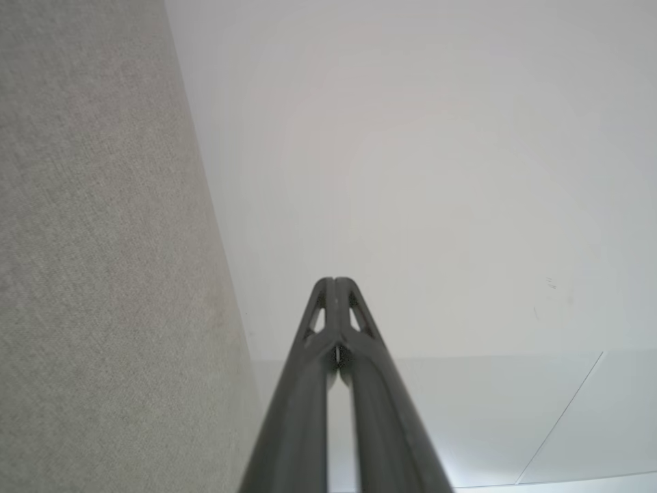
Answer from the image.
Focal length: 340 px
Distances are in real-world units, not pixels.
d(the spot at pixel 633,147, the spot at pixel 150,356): 67.3 cm.
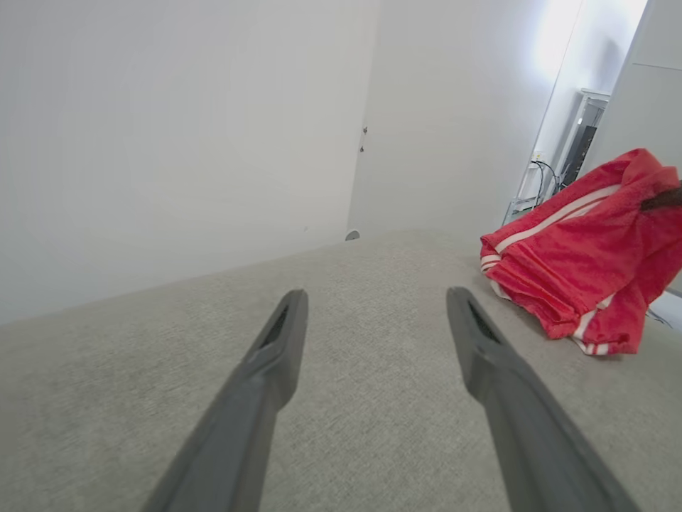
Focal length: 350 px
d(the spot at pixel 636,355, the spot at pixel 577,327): 5.1 cm.
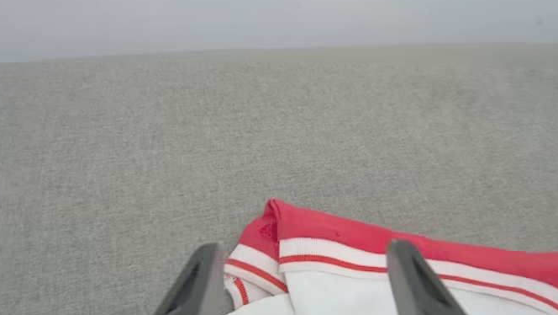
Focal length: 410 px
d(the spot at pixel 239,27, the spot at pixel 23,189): 35.7 cm.
